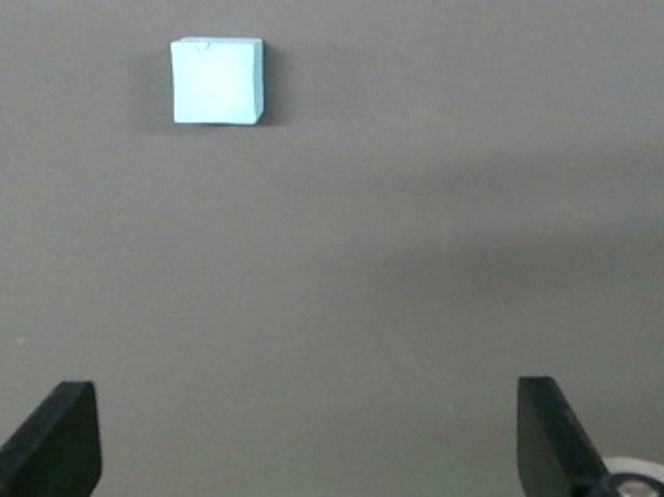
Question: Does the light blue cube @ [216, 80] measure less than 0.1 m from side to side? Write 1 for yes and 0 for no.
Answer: 1

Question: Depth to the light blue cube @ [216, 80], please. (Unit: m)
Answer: 0.523 m

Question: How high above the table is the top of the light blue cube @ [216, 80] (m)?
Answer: 0.061 m

